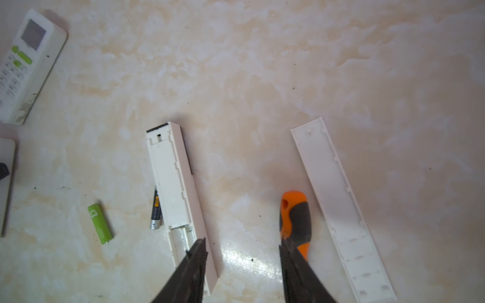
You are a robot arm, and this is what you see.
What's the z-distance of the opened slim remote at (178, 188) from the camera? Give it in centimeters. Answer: 15.6
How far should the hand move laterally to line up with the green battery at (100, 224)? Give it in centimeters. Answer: left: 15.6
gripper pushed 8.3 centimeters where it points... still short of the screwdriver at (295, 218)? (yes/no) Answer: No.
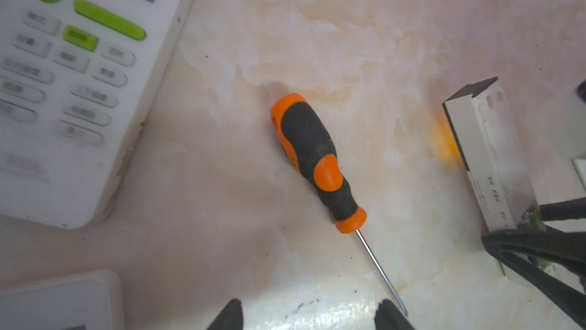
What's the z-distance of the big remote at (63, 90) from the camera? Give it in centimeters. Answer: 9.6
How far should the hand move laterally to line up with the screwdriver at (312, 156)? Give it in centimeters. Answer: right: 0.4
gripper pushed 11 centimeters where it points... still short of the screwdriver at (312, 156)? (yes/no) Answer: No.
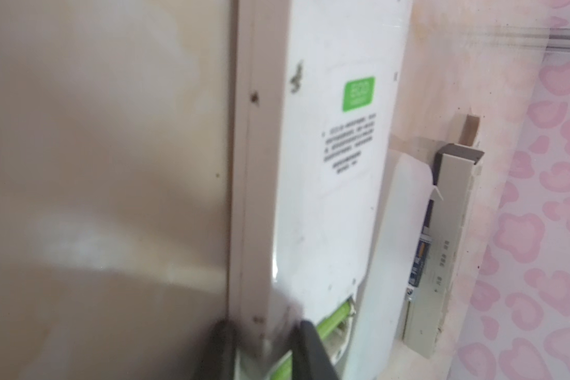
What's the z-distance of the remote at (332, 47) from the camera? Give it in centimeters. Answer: 7.5
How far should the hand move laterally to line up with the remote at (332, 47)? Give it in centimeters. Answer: right: 1.6
